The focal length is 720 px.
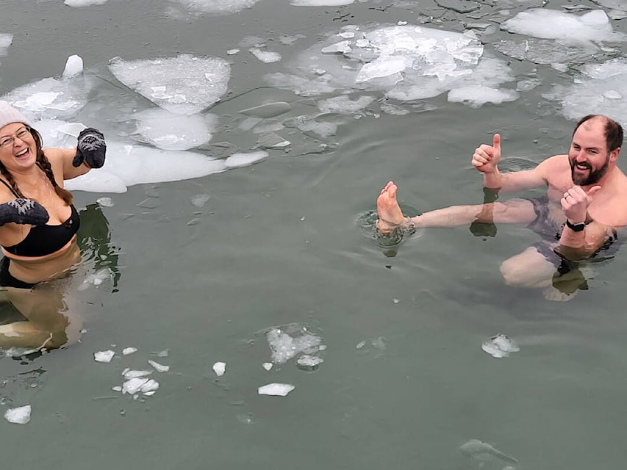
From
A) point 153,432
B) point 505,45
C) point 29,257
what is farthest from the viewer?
point 505,45

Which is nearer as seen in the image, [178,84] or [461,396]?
[461,396]

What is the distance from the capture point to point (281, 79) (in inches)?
240

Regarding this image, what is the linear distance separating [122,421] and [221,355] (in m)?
0.60

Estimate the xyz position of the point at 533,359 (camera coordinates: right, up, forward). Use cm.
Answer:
(111, -63, 366)

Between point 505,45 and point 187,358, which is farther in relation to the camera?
point 505,45

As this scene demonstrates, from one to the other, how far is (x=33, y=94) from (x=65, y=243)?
247cm

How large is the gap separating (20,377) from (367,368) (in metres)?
1.77

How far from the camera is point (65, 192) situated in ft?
13.5

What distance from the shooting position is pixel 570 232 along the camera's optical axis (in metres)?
3.94

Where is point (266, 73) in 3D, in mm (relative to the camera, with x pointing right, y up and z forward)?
(-408, 1404, 6225)

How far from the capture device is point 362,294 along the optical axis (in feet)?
13.5

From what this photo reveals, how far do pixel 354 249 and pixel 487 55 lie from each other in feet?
9.21

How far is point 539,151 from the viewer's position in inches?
202

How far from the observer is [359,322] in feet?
12.9

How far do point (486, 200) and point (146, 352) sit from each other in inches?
93.5

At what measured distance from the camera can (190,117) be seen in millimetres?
5680

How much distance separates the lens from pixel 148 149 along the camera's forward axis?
5.33 metres

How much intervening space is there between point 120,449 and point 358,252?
5.96 ft

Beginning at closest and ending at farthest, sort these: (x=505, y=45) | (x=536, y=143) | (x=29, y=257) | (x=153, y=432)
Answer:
1. (x=153, y=432)
2. (x=29, y=257)
3. (x=536, y=143)
4. (x=505, y=45)

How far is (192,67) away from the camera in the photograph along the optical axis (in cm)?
635

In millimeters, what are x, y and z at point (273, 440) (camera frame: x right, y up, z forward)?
(-186, -946, 3300)

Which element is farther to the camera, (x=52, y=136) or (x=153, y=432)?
(x=52, y=136)
